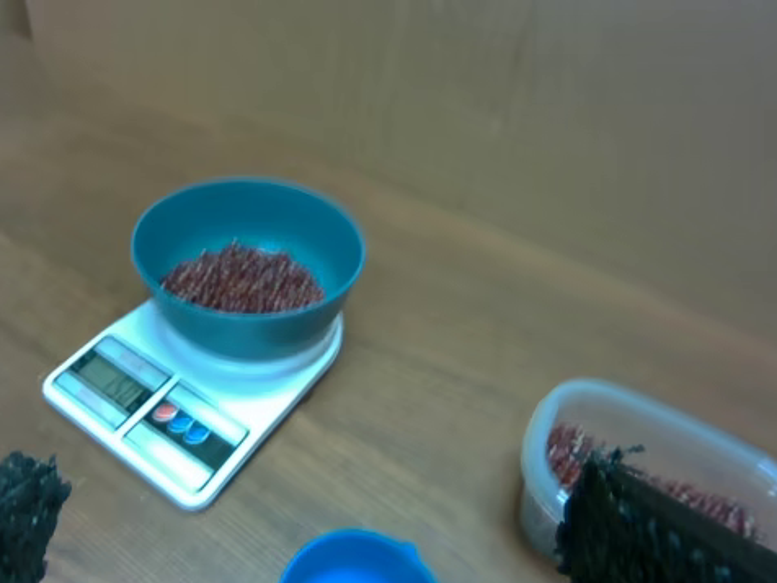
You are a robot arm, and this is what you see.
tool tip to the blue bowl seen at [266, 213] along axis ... 37 cm.
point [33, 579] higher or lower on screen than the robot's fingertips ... Lower.
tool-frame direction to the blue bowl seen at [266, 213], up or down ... Down.
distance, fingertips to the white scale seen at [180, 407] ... 29 cm.
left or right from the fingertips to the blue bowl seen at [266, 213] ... Left.
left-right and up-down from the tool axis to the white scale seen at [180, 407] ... Left: 10 cm, then down: 15 cm.
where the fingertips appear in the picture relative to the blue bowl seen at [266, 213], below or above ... Below.
